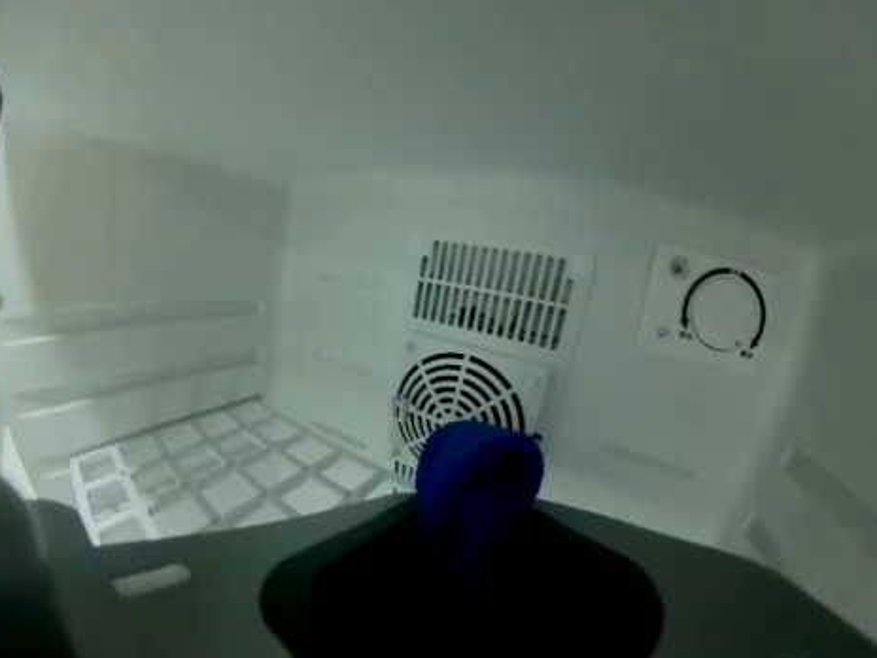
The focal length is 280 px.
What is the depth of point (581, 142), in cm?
10.4
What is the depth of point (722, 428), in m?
0.12
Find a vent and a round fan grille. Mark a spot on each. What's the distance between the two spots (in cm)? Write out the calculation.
Vent: pixel (511, 295), depth ≈ 14.7 cm
Round fan grille: pixel (452, 386), depth ≈ 15.8 cm
Difference across the image ≈ 5.8 cm
Depth difference = 15.8 - 14.7 = 1.1 cm
Straight-line distance = √(difference across the image² + depth difference²) = √(5.8² + 1.1²) = 5.9 cm
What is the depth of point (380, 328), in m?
0.18
